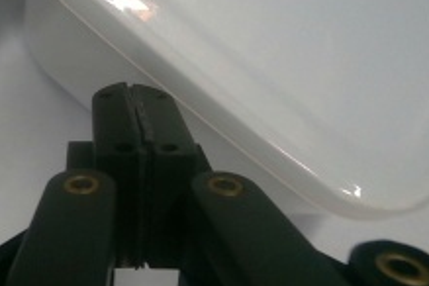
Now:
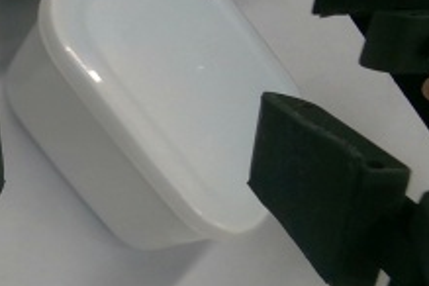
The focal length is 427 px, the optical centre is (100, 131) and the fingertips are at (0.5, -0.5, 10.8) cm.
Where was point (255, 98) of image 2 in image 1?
out of view
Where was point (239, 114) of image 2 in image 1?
[390, 0]
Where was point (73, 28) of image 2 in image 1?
out of view
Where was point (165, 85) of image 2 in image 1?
out of view
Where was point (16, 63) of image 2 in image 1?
[30, 8]
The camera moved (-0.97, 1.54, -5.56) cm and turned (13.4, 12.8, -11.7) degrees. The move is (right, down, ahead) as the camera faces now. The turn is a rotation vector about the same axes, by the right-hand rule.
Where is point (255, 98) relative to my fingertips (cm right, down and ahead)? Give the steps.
Match in image 1: out of view, so can't triangulate
Depth by eye ≈ 19.7 cm
Right of the camera = (x − centre x) × depth ÷ focal length = (255 − 100) × 19.7 ÷ 427 = 7.2 cm
Down from the camera = (y − centre y) × depth ÷ focal length = (98 − 131) × 19.7 ÷ 427 = -1.5 cm
From the fingertips = (right, down, depth) − fingertips = (7.2, -1.5, 19.7) − (0.5, -0.5, 10.8) = (6.7, -1.0, 8.9) cm
Between the fingers? no
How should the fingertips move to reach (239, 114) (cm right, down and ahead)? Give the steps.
Match in image 1: (390, 0)
Lens distortion: small
With the camera's turn undone = (390, 0) rotated by (-13.4, -12.8, 11.7) degrees = (270, 155)
Parallax in y = 155 − 114 = 41 px
Pixels from centre = 155 − 131 = 24 px
Depth = (focal length × move down − pixels from centre × move ahead) ÷ parallax = (427 × 1.54 − 24 × (-5.56)) ÷ 41 = (657.58 − (-133.44)) ÷ 41 = 791.02 ÷ 41 = 19.3 cm
Right of the camera = (x − centre x) × depth ÷ focal length = (239 − 100) × 19.3 ÷ 427 = 6.3 cm
Down from the camera = (y − centre y) × depth ÷ focal length = (114 − 131) × 19.3 ÷ 427 = -0.8 cm
From the fingertips = (right, down, depth) − fingertips = (6.3, -0.8, 19.3) − (0.5, -0.5, 10.8) = (5.8, -0.3, 8.5) cm
Between the fingers? no
